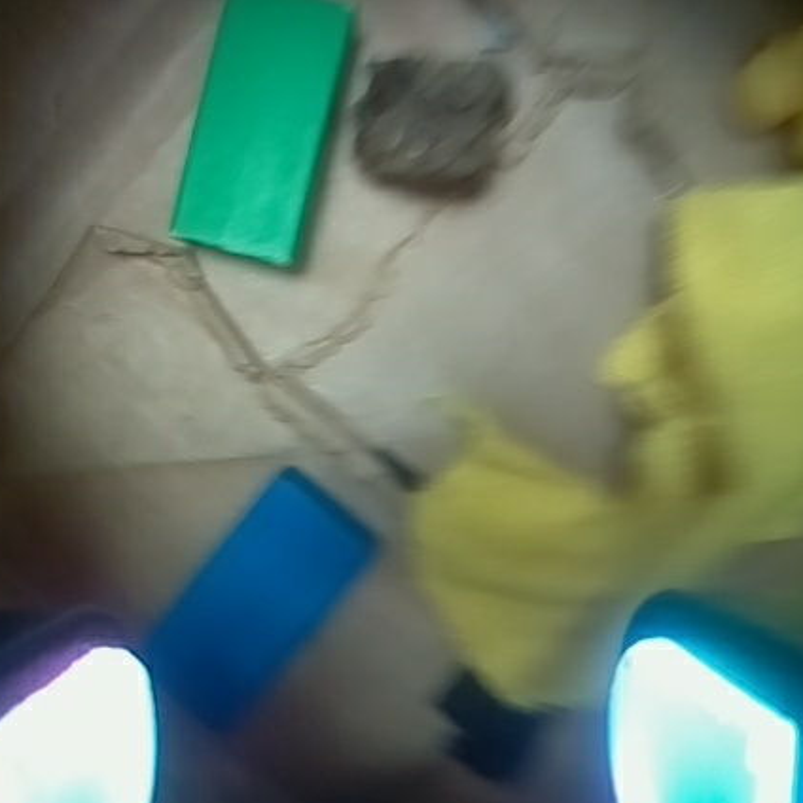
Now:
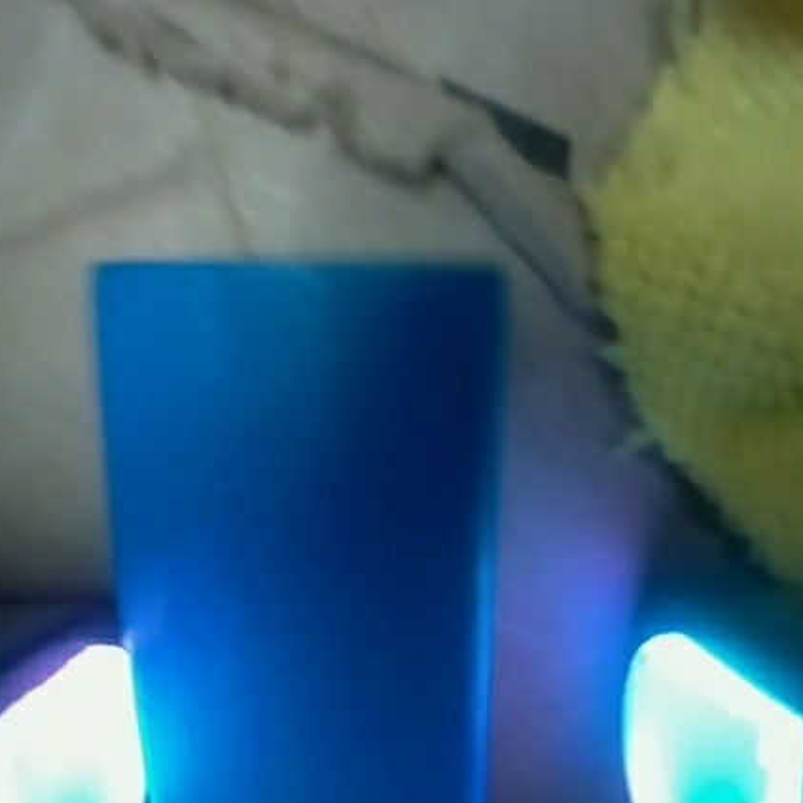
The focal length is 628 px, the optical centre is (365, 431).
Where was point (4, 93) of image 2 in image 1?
[218, 402]
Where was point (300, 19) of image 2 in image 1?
[329, 408]
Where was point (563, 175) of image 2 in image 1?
[407, 480]
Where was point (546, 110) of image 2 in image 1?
[406, 458]
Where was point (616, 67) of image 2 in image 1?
[434, 449]
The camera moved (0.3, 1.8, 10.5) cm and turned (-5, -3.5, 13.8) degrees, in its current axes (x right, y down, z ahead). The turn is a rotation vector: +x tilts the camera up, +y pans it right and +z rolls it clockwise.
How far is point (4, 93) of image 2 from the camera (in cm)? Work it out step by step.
In image 1: (218, 402)
Lens distortion: too large to triangulate
Estimated depth ≈ 5.5 cm
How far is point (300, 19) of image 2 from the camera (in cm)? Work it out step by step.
In image 1: (329, 408)
Lens distortion: too large to triangulate
Estimated depth ≈ 5.4 cm
